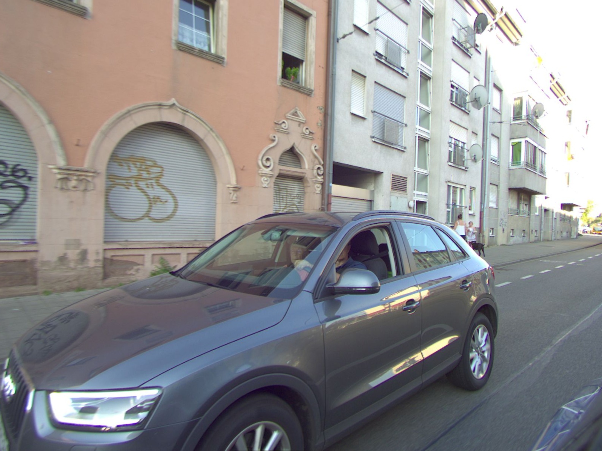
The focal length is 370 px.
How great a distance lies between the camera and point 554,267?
42.9 feet

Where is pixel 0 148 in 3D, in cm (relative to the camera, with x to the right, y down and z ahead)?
(-506, -125, 592)

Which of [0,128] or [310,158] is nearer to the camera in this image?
[0,128]

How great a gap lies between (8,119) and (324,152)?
7575mm

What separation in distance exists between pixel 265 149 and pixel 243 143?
0.69 metres

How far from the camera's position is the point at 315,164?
10.8 metres

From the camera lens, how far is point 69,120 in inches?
253

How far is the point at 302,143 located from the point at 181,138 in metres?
3.50

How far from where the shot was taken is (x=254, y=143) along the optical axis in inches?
365

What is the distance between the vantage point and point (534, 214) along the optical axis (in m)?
28.1

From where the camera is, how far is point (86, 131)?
658 centimetres

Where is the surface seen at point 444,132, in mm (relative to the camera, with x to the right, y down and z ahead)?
(6232, -3957, 16882)

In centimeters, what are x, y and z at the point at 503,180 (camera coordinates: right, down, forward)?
(1179, -255, 2284)

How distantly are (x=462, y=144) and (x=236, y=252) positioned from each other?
59.0ft

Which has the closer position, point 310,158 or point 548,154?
point 310,158

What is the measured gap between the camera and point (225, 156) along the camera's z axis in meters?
8.71

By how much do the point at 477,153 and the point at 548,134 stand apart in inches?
494

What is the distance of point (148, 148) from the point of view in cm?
766

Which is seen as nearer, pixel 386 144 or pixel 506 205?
pixel 386 144

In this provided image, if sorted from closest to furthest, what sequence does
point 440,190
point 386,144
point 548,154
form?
point 386,144, point 440,190, point 548,154

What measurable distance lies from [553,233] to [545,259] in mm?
20431

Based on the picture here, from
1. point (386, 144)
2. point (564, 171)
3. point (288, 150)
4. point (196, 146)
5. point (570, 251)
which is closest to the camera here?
point (196, 146)

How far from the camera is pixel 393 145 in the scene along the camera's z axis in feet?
45.3
